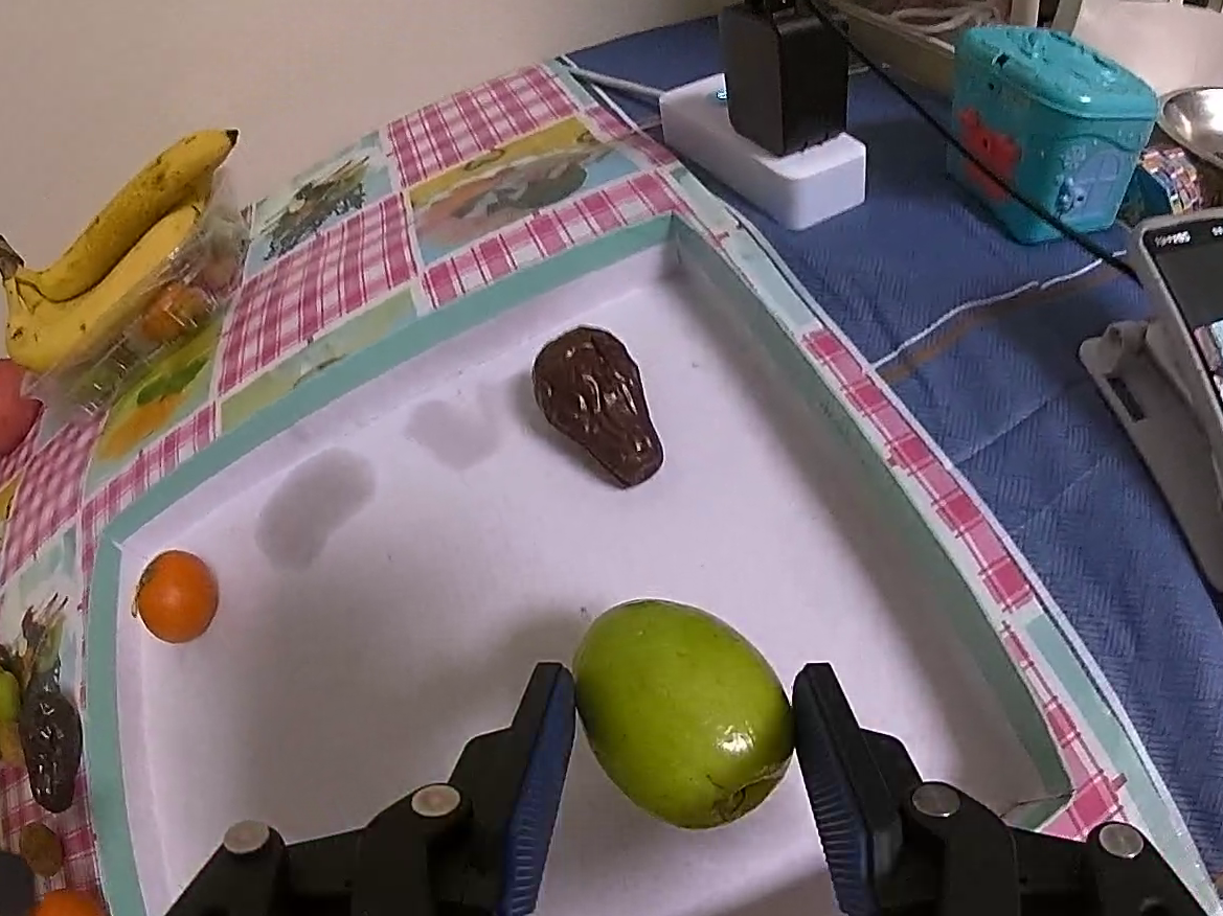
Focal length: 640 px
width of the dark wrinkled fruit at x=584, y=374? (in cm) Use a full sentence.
A grasp on the dark wrinkled fruit at x=584, y=374 requires a jaw opening of about 2.9 cm.
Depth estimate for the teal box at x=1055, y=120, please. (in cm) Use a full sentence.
The distance between the lens and the teal box at x=1055, y=120 is 18.6 cm.
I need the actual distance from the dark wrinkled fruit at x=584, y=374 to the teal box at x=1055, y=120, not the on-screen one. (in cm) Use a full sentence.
The real-world distance between the dark wrinkled fruit at x=584, y=374 and the teal box at x=1055, y=120 is approximately 21.1 cm.
